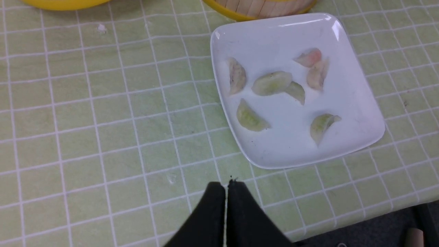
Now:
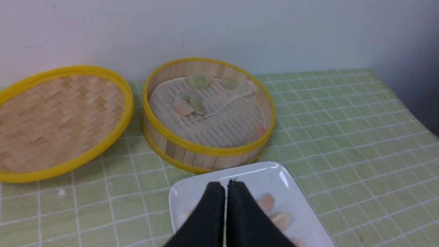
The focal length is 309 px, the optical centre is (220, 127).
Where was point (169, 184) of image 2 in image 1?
[210, 29]
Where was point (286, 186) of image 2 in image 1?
[337, 41]
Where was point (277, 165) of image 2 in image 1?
[329, 17]
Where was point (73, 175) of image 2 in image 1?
[112, 10]
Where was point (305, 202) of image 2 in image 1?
[355, 60]
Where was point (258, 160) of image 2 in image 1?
[310, 11]
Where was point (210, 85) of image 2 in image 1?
out of view
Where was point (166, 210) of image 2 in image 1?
[207, 56]
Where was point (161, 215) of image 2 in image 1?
[201, 60]
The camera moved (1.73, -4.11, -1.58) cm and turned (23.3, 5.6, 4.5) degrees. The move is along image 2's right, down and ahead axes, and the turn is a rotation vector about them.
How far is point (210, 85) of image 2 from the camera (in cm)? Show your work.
In image 1: out of view, so can't triangulate
Estimated depth ≈ 67.4 cm
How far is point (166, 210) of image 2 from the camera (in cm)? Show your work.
In image 1: (207, 56)
Lens distortion: small
Corrected for the turn = (207, 56) rotated by (-23.3, -5.6, -4.5) degrees = (176, 186)
Parallax in y = 186 − 210 = -24 px
Pixels from centre = 186 − 127 = 59 px
Depth = (focal length × move down − pixels from centre × move ahead) ÷ parallax = (309 × (-4.11) − 59 × (-1.58)) ÷ (-24) = (-1269.99 − (-93.22)) ÷ (-24) = -1176.77 ÷ (-24) = 49.0 cm
